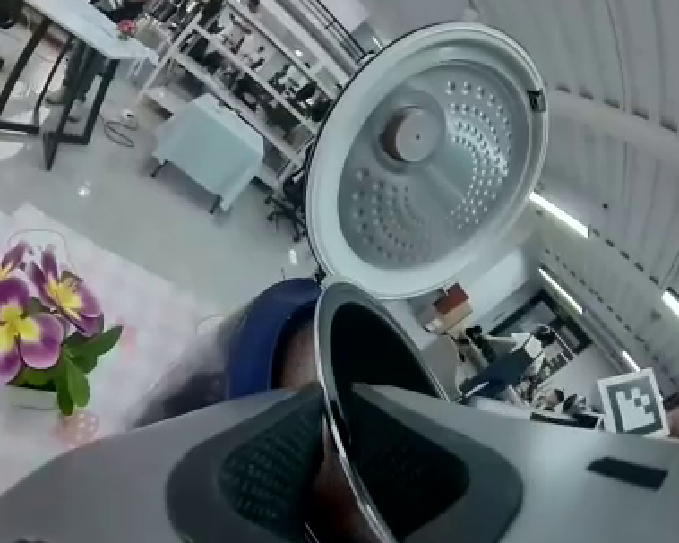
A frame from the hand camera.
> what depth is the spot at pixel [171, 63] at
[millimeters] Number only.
2140
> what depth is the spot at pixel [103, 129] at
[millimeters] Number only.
1398
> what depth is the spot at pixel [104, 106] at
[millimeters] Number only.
1505
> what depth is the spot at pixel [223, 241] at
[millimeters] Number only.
1866
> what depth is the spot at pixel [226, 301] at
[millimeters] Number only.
1560
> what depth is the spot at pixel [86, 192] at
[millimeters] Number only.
1098
